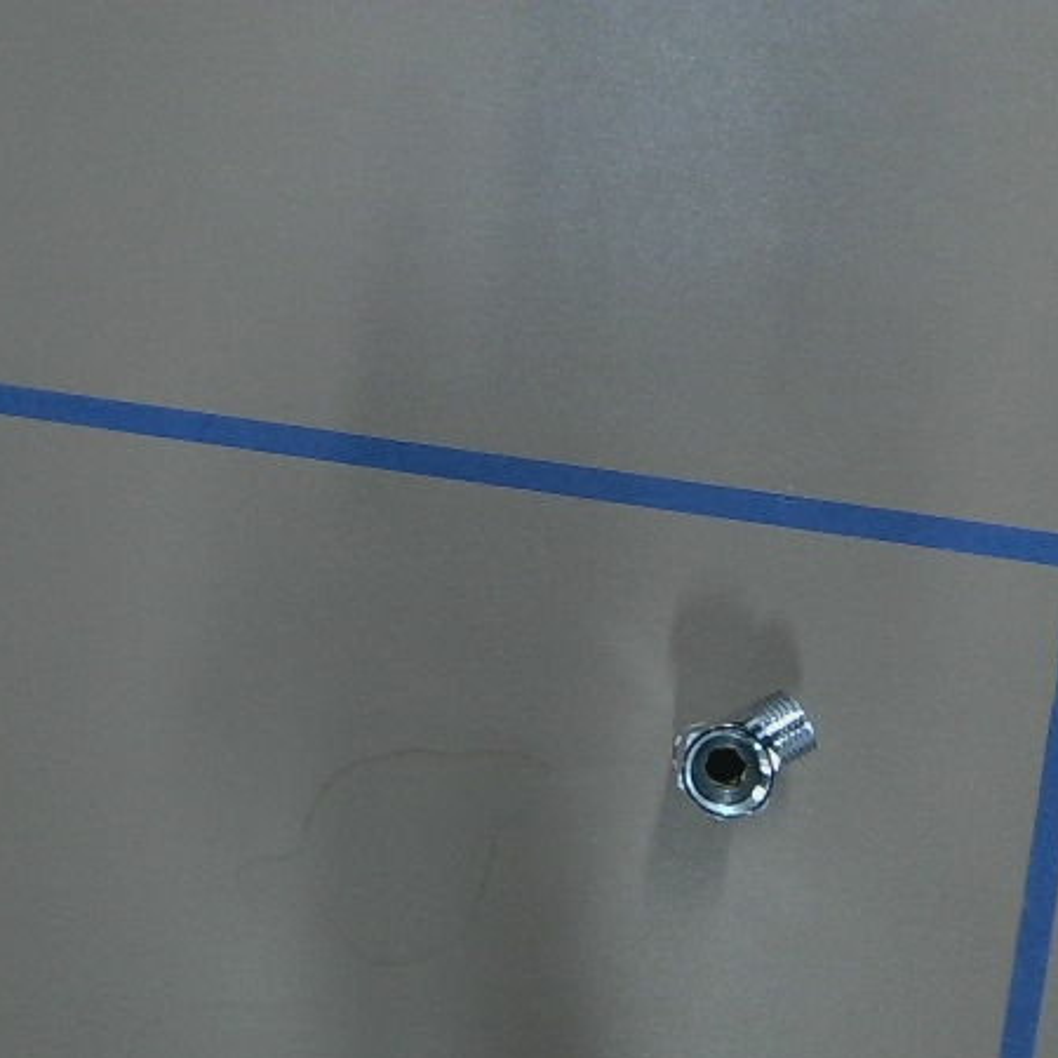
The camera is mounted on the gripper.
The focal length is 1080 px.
Prompt: Width of the silvery threaded pipe stub greater than 3.7 centimetres?
Response: no

Prompt: How much distance separates the camera from the silvery threaded pipe stub? I need it in centimetres. Tell me briefly.
Response: Around 29.8 centimetres.

